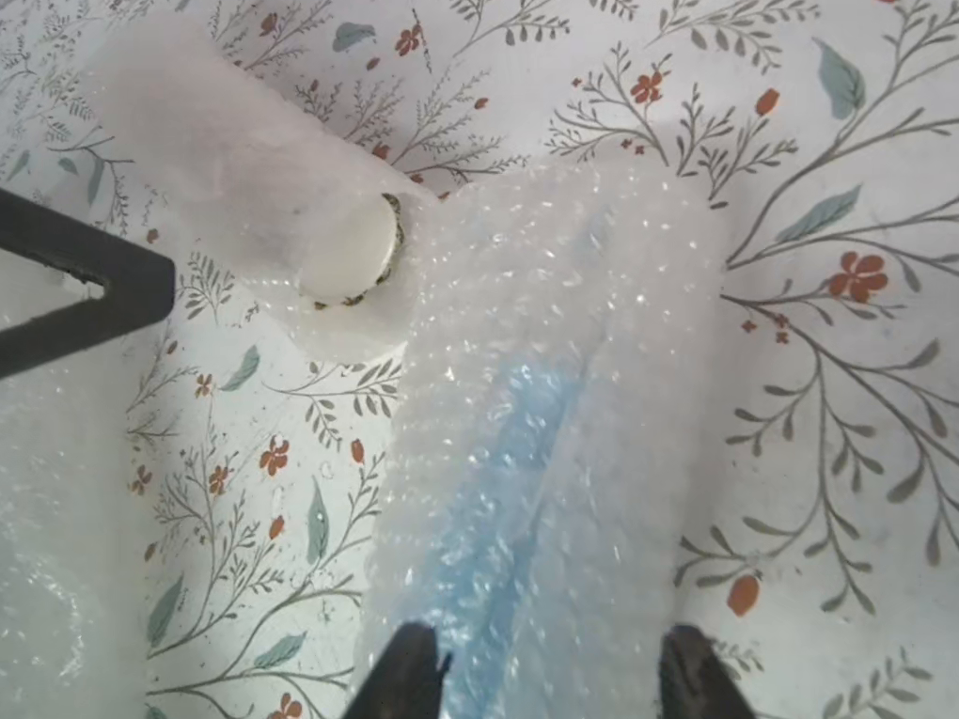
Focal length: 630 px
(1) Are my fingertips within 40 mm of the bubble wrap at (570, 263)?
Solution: No.
